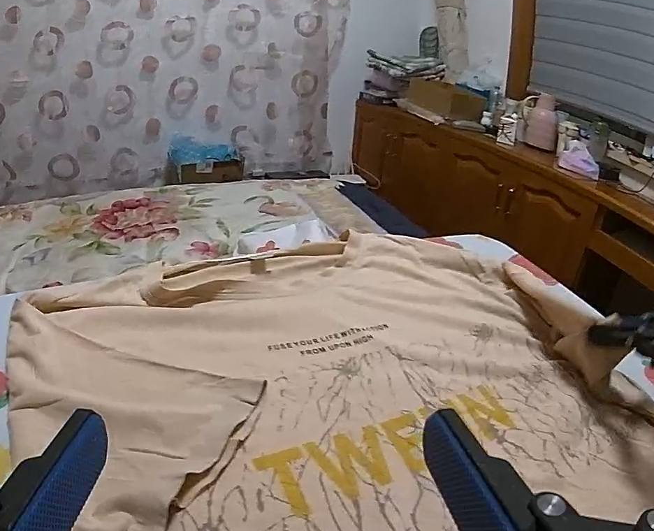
**What's the depth of the spot at pixel (x=563, y=19) in this frame? Give it in cm.**
145.7 cm

**Judge whether the spot at pixel (x=195, y=266) lies more than 90 cm away from the camera. Reply YES or NO.**
NO

**Guess how far the spot at pixel (x=366, y=432) is from the lens. Give it in cm.**
24.9 cm

**How far is the spot at pixel (x=386, y=238) located from the spot at pixel (x=149, y=304)? Give it in cm.**
25.9 cm

**At what distance from the camera does the spot at pixel (x=386, y=238) appear? Give it in cm.**
47.2 cm

**How far does the spot at pixel (x=151, y=142) lie from the point of view of this shot? Give it in cm.**
186.3 cm

